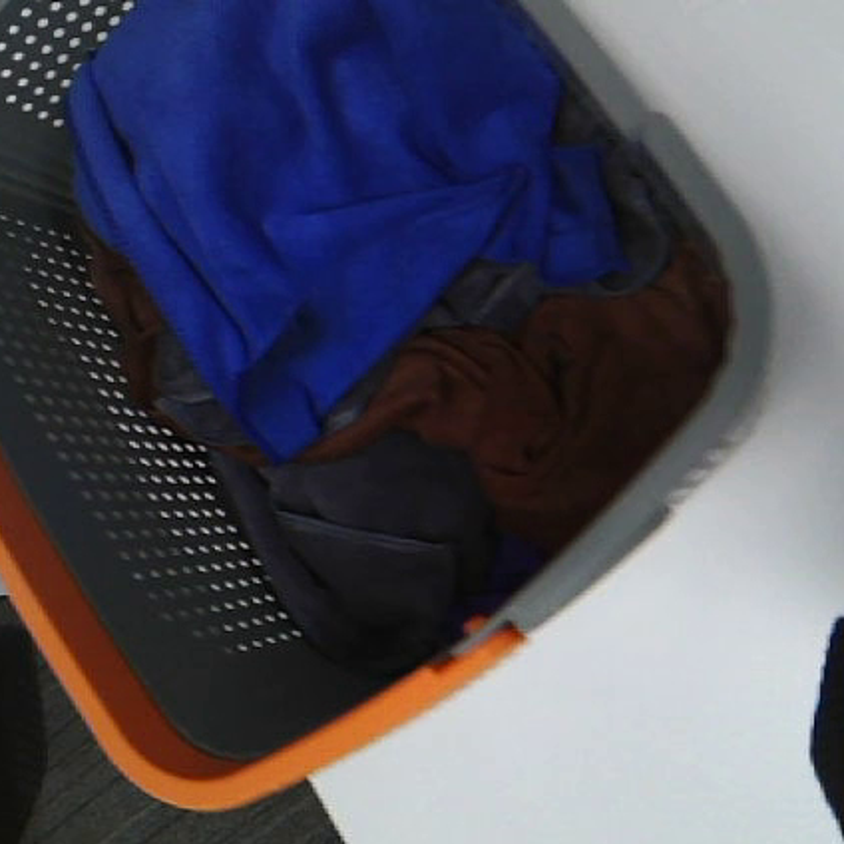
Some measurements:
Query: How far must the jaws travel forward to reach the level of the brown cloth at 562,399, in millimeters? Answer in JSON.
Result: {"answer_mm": 304}
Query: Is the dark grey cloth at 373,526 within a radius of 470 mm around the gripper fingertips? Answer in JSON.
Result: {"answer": true}
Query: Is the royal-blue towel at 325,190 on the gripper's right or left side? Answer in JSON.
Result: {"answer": "left"}
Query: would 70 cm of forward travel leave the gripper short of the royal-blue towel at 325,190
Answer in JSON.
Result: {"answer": false}
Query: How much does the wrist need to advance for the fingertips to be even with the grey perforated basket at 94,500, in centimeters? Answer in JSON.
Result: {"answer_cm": 27.0}
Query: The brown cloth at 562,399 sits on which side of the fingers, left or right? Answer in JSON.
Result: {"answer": "right"}
